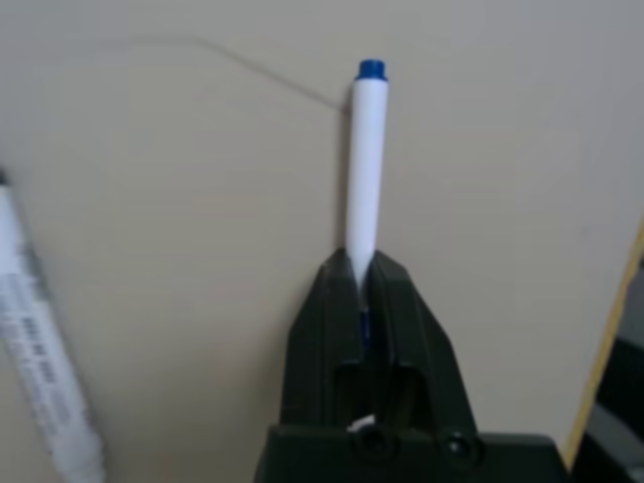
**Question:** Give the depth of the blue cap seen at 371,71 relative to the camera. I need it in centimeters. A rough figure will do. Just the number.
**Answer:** 11

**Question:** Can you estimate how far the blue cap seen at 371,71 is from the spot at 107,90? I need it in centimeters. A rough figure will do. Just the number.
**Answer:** 8

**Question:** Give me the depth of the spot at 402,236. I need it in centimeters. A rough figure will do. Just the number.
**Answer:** 14

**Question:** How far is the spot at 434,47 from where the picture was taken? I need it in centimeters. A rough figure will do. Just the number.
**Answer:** 13

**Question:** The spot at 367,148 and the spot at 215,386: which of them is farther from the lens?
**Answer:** spot at 215,386

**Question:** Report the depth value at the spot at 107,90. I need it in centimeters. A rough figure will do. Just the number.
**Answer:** 13

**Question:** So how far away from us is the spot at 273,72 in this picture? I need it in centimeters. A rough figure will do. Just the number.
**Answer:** 13

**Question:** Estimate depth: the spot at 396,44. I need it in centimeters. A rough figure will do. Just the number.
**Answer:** 13

